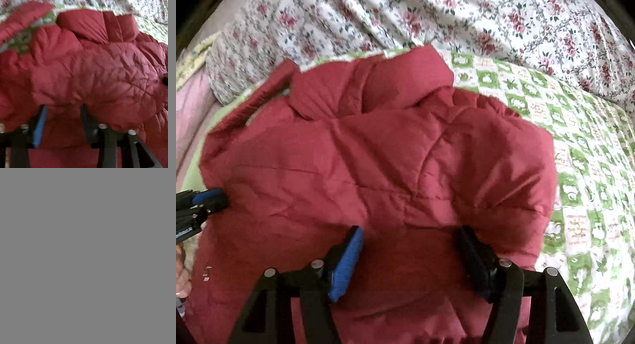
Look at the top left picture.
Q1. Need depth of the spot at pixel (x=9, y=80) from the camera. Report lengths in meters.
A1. 0.132 meters

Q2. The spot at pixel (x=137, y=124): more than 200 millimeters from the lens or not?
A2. no

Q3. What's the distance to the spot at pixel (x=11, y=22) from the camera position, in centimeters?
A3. 13.4 centimeters

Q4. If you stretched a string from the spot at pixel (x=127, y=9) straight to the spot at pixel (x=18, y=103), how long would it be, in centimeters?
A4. 52.7 centimeters

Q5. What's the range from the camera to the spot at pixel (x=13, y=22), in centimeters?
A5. 13.5 centimeters

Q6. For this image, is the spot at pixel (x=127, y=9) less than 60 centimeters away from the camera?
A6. yes

